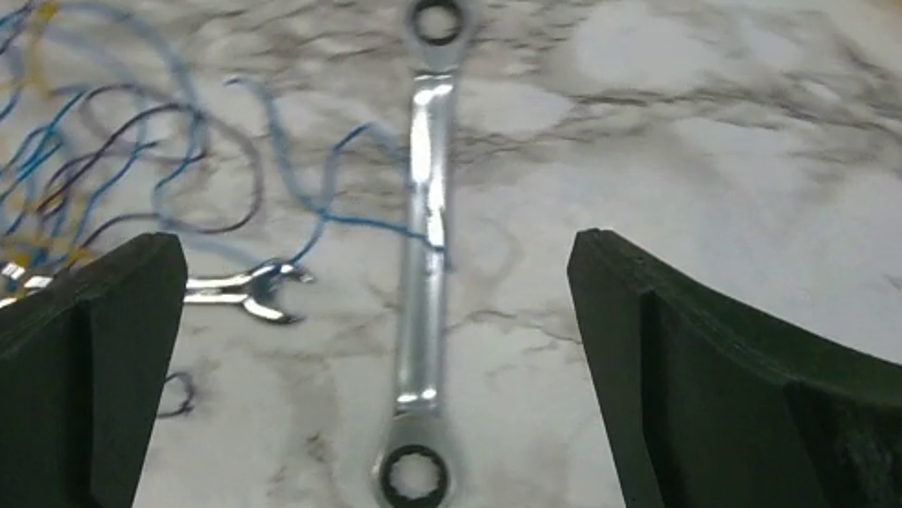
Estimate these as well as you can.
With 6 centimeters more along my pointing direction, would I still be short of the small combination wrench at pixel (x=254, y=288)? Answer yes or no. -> Yes
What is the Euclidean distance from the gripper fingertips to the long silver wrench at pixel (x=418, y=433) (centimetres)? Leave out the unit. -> 18.3
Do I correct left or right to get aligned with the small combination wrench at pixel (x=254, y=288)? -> left
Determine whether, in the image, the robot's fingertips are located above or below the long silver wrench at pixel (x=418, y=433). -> Above
